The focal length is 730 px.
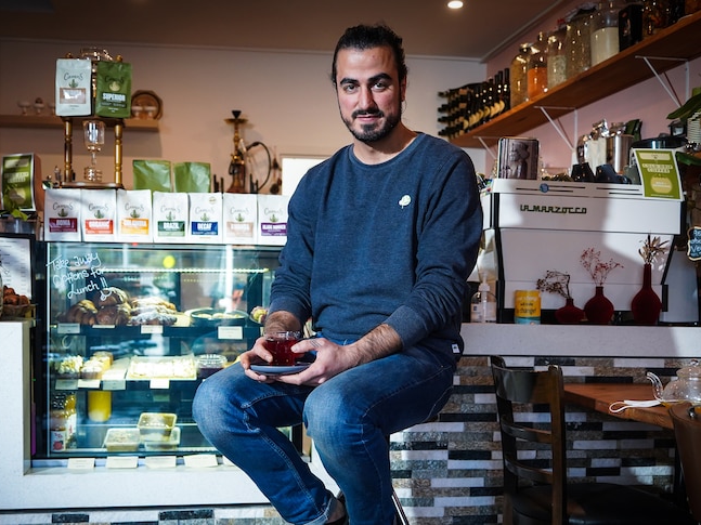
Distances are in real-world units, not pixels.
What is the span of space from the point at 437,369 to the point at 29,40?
5.50m

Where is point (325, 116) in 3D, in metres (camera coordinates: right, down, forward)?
(-0.22, -1.26, 6.26)

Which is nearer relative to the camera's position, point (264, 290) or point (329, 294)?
point (329, 294)

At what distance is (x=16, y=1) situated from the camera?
516 cm

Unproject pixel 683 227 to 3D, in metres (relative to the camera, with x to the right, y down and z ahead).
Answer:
(1.16, -0.12, 2.60)

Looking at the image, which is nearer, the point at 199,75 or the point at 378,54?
the point at 378,54

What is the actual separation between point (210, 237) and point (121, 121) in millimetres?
599

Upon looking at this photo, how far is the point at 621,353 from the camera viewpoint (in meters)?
2.46

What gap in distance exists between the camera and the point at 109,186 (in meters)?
2.48

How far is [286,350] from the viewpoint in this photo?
154 cm

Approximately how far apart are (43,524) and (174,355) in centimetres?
71

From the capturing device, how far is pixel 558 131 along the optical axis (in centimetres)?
483

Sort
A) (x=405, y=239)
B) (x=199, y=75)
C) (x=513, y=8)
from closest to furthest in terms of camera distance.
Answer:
(x=405, y=239)
(x=513, y=8)
(x=199, y=75)

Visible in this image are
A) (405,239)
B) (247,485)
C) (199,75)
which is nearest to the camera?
(405,239)

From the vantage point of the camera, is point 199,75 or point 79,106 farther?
point 199,75

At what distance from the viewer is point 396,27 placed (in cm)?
559

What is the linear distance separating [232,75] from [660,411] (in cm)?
509

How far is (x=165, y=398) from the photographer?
8.68ft

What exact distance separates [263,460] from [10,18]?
199 inches

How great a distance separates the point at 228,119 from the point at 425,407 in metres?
4.81

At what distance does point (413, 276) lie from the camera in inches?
67.8

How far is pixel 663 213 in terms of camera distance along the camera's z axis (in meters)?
2.56

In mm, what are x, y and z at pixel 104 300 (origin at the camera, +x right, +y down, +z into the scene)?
(-874, 135, 2554)
